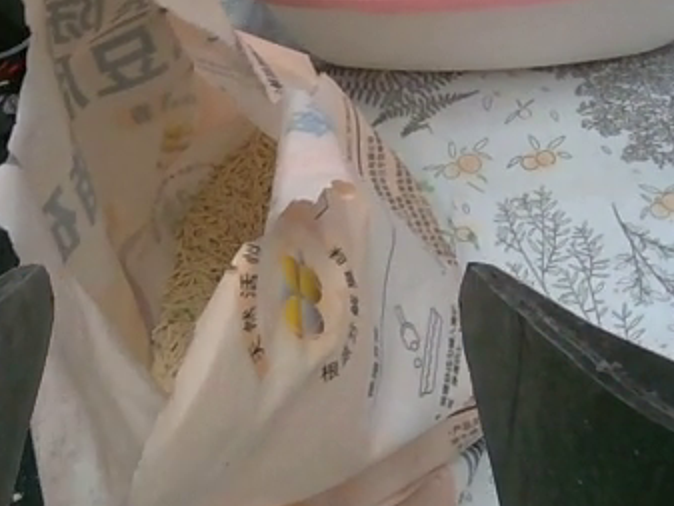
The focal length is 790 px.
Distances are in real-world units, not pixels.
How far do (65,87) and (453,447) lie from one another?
19.1 centimetres

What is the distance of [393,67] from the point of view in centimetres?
43.4

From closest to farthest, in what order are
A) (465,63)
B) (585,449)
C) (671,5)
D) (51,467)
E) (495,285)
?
(585,449) → (495,285) → (51,467) → (671,5) → (465,63)

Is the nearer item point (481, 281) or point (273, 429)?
point (481, 281)

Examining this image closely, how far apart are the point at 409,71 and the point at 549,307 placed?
336 millimetres

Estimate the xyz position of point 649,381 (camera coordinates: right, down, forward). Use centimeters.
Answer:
(3.5, 1.4, 9.4)

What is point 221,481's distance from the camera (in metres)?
0.193

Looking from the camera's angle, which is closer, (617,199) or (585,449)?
(585,449)

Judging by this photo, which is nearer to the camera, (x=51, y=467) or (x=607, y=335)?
(x=607, y=335)

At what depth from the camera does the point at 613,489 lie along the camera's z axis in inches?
3.59

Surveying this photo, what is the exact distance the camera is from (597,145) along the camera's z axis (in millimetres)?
395

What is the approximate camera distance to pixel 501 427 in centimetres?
13.1

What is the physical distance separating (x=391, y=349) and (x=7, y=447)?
143 millimetres

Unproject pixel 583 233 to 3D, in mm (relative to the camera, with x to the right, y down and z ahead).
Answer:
(112, -10, 371)

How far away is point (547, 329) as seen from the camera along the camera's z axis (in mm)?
112

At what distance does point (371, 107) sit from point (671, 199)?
0.527ft

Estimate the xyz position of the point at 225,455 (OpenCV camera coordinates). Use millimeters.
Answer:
(-26, 47, 186)

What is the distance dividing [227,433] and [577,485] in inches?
3.88

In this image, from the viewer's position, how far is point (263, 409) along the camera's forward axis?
0.611 ft

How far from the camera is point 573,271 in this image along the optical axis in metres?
0.361

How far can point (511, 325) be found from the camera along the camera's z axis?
0.125 metres

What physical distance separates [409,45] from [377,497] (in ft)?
0.757

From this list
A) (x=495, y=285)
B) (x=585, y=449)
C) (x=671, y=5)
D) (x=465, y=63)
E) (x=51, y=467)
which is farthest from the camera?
(x=465, y=63)
